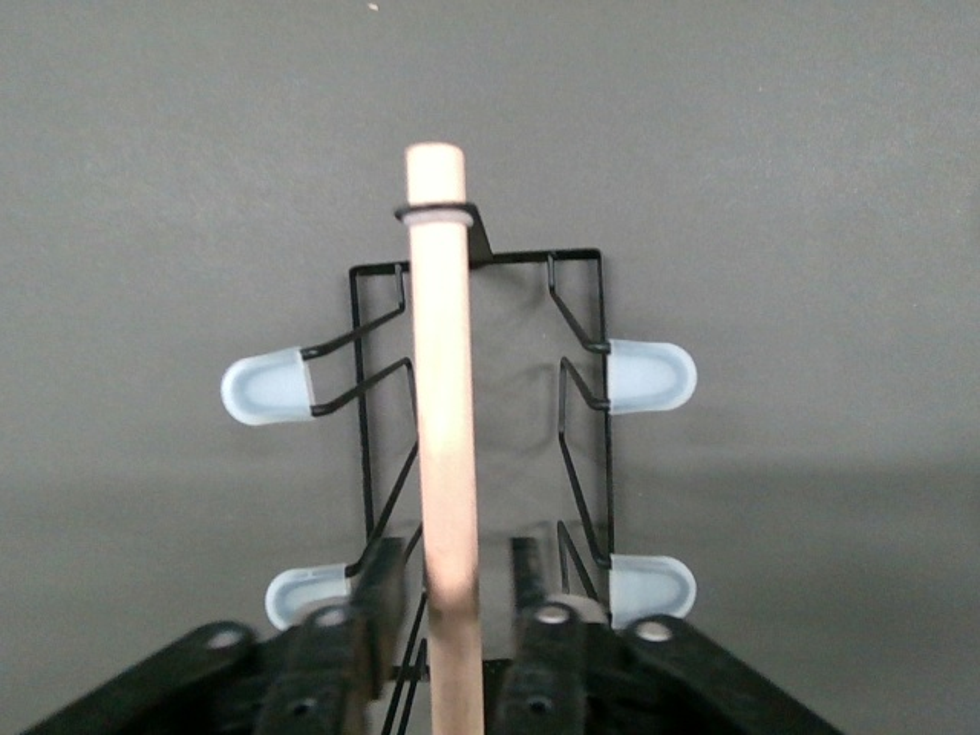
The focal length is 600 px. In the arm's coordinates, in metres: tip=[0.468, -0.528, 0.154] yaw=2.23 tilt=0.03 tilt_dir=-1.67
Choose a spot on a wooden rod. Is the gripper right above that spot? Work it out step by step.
Wooden rod: pixel (437, 176)
Where the gripper would land: (457, 598)
Offset right in the picture ≈ 0.001 m
Offset up in the picture ≈ 0.108 m
Picture right, in the arm's axes = (cos(yaw), sin(yaw)) = (cos(2.23), sin(2.23)) = (-0.612, 0.790)
Picture up, in the arm's axes = (-sin(yaw), cos(yaw)) = (-0.790, -0.612)
Move = offset right × picture right + offset up × picture up = 0.001 × (-0.612, 0.790) + 0.108 × (-0.790, -0.612) = (-0.086, -0.065) m
New position = tip + move = (0.468, -0.528) + (-0.086, -0.065) = (0.382, -0.593) m
Distance to move = √((-0.086)² + (-0.065)²) = 0.108 m
Lined up (within 0.02 m)? 0.108 ≥ 0.02, so no
